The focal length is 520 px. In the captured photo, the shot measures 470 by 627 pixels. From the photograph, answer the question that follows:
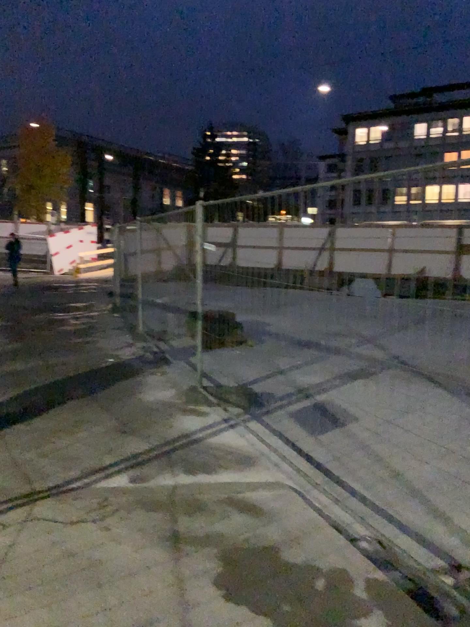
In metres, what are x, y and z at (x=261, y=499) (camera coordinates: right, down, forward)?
(0.17, 1.18, 3.19)

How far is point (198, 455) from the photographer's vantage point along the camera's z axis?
3883mm

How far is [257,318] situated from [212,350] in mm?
962

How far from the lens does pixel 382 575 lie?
8.03 ft

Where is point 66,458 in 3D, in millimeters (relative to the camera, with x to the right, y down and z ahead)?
(-1226, 1105, 3799)

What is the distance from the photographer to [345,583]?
2.37 m

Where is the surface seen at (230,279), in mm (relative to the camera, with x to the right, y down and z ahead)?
(-33, -233, 4426)

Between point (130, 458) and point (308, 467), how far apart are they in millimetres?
1300

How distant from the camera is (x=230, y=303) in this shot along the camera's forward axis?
4379 mm

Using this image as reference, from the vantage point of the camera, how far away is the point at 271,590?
229 cm

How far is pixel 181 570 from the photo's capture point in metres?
2.43

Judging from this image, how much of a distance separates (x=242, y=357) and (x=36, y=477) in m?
1.71

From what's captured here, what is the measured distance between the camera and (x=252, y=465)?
3703 mm

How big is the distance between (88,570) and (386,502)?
1.79 m

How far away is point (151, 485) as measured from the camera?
3371mm

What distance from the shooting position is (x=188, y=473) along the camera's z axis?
11.7 feet

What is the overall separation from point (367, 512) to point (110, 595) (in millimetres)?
1546
